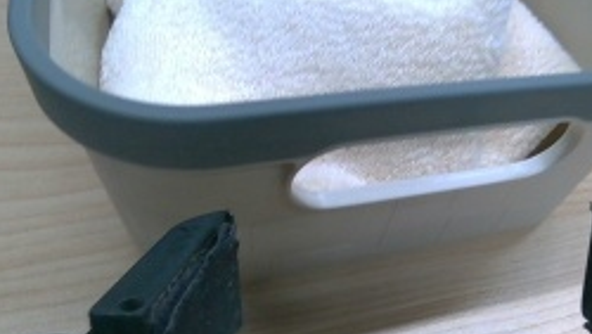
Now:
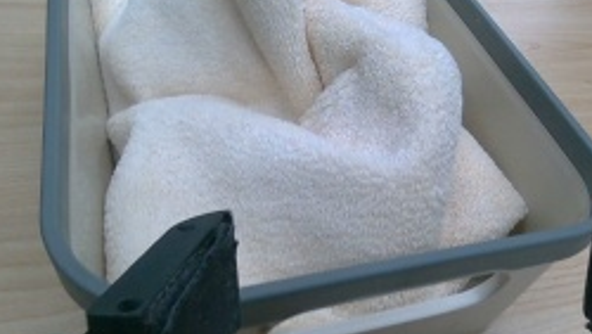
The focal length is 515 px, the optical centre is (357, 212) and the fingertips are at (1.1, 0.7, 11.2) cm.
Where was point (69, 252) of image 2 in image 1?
[51, 62]
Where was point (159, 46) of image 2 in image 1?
out of view
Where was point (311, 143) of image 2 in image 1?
out of view
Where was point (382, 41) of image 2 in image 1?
out of view
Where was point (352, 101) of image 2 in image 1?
out of view
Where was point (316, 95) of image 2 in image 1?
out of view
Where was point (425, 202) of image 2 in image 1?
[477, 53]
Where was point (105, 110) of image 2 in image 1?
out of view
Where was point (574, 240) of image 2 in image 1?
out of view
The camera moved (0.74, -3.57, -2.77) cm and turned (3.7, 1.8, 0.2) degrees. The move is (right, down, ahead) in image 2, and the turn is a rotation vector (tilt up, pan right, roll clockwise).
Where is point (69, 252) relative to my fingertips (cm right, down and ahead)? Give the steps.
Same point in image 1: (51, 62)
Lens distortion: small
With the camera's turn undone = (51, 62) rotated by (-3.7, -1.8, -0.2) degrees = (34, 96)
Parallax in y = 96 − 252 = -156 px
Pixels from centre = 96 − 212 = -116 px
Depth = (focal length × move down − pixels from centre × move ahead) ÷ parallax = (515 × (-3.57) − (-116) × (-2.77)) ÷ (-156) = (-1838.55 − 321.32) ÷ (-156) = -2159.87 ÷ (-156) = 13.8 cm
Right of the camera = (x − centre x) × depth ÷ focal length = (69 − 357) × 13.8 ÷ 515 = -7.7 cm
Down from the camera = (y − centre y) × depth ÷ focal length = (252 − 212) × 13.8 ÷ 515 = 1.1 cm
From the fingertips = (right, down, depth) − fingertips = (-7.7, 1.1, 13.8) − (1.1, 0.7, 11.2) = (-8.8, 0.4, 2.6) cm
Between the fingers? no
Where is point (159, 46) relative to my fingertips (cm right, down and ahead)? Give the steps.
Same point in image 1: out of view, so can't triangulate
Depth by eye ≈ 23.4 cm
Right of the camera = (x − centre x) × depth ÷ focal length = (159 − 357) × 23.4 ÷ 515 = -9.0 cm
Down from the camera = (y − centre y) × depth ÷ focal length = (46 − 212) × 23.4 ÷ 515 = -7.5 cm
From the fingertips = (right, down, depth) − fingertips = (-9.0, -7.5, 23.4) − (1.1, 0.7, 11.2) = (-10.1, -8.2, 12.2) cm
Between the fingers? no
